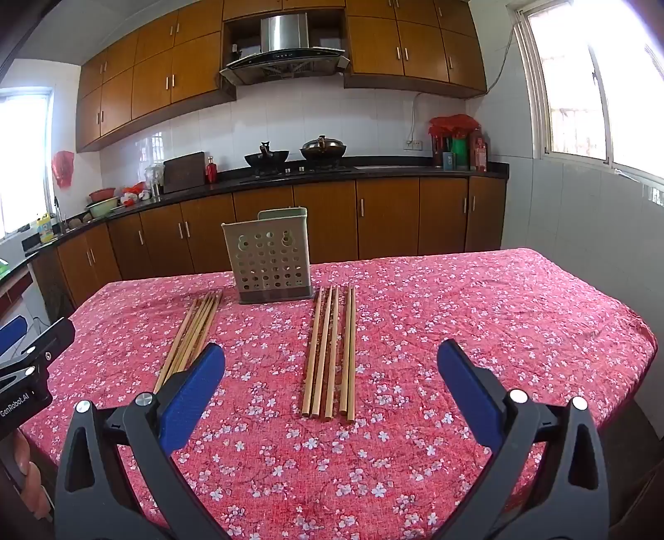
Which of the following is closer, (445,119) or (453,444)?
(453,444)

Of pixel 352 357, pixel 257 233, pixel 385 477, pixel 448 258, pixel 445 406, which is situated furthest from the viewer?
pixel 448 258

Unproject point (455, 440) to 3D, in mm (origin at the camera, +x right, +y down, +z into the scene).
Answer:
(113, 155, 174)

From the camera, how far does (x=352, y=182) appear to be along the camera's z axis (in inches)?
57.97

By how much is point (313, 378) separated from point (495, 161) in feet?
6.92

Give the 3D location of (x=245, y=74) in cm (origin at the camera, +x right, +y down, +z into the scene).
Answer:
(-61.9, -140.7, 136.7)

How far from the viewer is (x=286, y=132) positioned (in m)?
1.81

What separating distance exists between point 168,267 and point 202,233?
41.1 centimetres

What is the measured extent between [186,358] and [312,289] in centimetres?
24.7

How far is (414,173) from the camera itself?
1.47 m

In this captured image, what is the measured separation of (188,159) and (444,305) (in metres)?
2.18

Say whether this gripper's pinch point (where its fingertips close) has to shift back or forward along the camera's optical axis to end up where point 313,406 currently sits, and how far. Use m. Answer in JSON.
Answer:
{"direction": "forward", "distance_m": 0.097}

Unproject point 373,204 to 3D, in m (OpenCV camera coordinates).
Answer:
(0.260, -0.407, 1.536)

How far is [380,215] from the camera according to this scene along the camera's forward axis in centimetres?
156.8

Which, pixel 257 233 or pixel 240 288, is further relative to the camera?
pixel 240 288

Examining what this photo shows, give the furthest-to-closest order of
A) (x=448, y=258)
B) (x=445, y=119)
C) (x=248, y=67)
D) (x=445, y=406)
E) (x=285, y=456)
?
(x=445, y=119), (x=248, y=67), (x=448, y=258), (x=445, y=406), (x=285, y=456)

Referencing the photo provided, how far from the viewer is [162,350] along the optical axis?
304 mm

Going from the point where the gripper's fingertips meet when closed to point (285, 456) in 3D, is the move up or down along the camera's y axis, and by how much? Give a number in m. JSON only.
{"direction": "down", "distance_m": 0.125}

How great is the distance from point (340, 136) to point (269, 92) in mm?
710

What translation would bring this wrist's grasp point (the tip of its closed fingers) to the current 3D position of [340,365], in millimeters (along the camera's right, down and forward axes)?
(10, 73, 152)

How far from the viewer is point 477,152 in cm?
152.9

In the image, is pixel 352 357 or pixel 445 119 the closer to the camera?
pixel 352 357

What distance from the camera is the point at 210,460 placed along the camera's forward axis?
0.540 ft

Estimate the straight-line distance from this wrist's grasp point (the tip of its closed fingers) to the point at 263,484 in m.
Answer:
0.15

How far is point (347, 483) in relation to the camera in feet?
0.50

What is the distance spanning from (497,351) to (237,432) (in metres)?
0.31

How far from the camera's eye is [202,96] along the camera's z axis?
134.9cm
